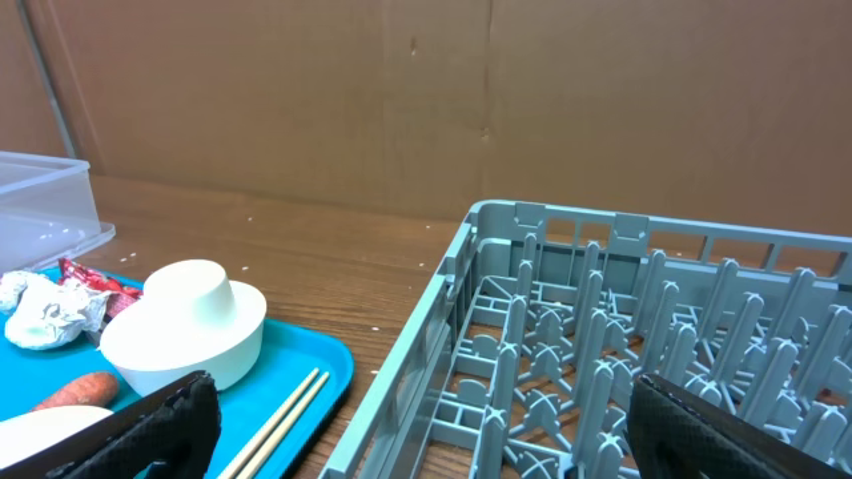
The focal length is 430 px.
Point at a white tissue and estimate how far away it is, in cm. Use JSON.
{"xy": [60, 310], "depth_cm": 37.0}
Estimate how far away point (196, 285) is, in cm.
32.7
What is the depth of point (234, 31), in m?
0.637
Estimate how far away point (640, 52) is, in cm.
48.7
